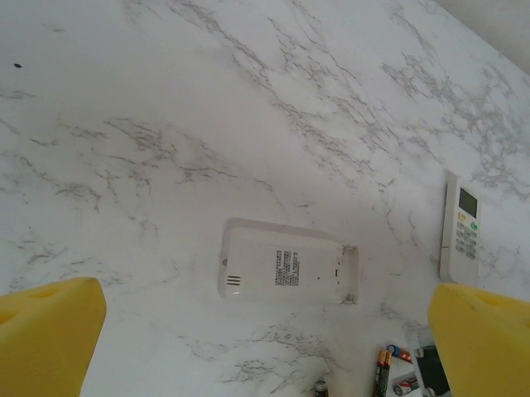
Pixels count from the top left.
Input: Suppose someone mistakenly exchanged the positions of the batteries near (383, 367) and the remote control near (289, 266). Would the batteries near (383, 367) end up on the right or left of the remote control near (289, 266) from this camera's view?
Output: Left.
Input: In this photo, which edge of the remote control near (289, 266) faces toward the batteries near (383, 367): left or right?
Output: Right.
